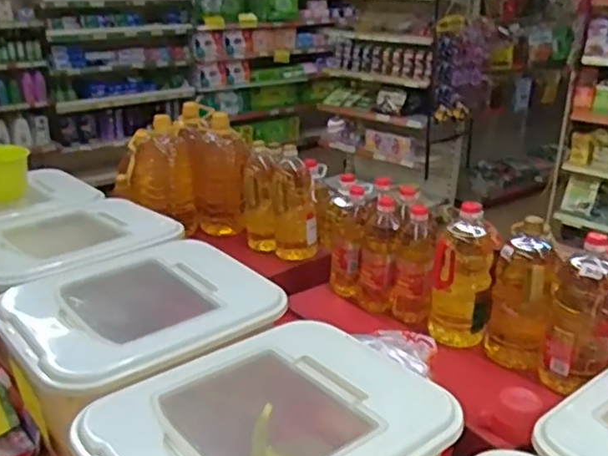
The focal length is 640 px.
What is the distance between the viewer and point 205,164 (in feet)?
5.709

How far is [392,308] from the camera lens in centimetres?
143.2

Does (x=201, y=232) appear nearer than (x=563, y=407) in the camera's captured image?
No

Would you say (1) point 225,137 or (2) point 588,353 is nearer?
(2) point 588,353

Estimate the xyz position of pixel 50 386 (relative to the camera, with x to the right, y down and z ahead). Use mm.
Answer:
(-372, 232, 910)

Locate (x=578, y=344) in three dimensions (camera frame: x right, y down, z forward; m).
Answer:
(0.481, 0.206, 1.145)

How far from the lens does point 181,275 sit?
3.866 feet

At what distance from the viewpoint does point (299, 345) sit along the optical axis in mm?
979

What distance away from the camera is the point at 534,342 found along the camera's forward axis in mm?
1216

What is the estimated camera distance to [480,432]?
1.073 m

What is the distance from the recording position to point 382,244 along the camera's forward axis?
1.370 meters

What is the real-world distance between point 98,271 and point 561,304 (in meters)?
0.852

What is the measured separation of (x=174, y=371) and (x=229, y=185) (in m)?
0.946

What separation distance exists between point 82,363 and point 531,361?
0.820 metres

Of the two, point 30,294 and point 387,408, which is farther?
point 30,294

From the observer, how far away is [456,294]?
1282 mm

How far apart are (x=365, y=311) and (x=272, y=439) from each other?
0.602 meters

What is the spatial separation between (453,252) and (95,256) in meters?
0.720

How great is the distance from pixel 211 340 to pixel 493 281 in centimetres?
56.3

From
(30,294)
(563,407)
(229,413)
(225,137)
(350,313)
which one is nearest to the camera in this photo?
(229,413)

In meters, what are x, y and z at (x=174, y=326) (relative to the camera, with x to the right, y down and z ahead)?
(-0.212, 0.163, 1.031)

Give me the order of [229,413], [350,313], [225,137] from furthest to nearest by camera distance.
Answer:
[225,137] > [350,313] > [229,413]

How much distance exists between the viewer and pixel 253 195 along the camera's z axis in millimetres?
1714
